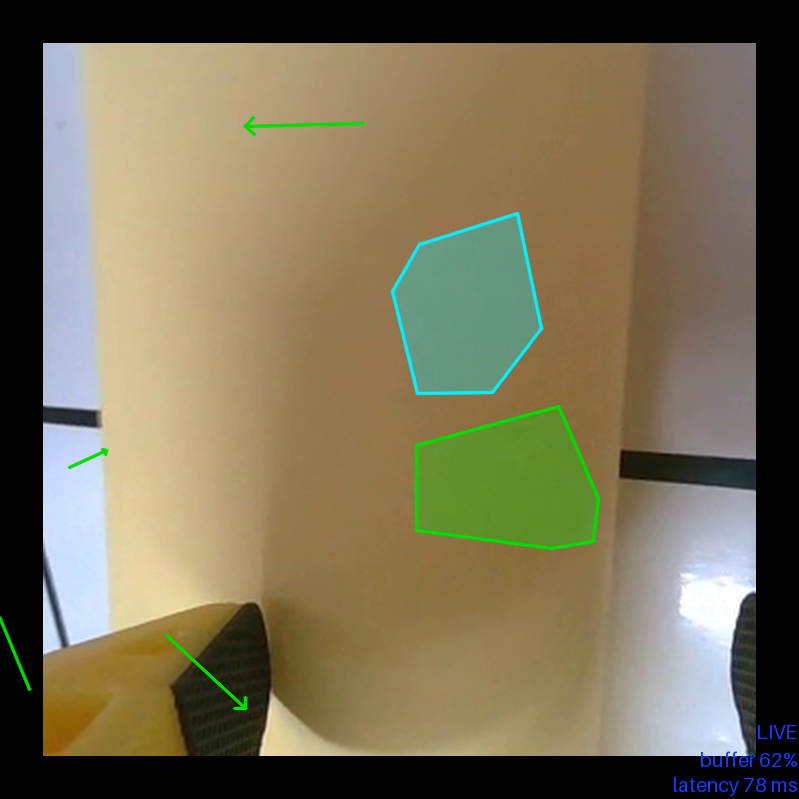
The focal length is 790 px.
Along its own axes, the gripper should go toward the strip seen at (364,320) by 0.015 meters left and 0.037 meters up.
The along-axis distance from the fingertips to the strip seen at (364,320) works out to 0.010 meters.
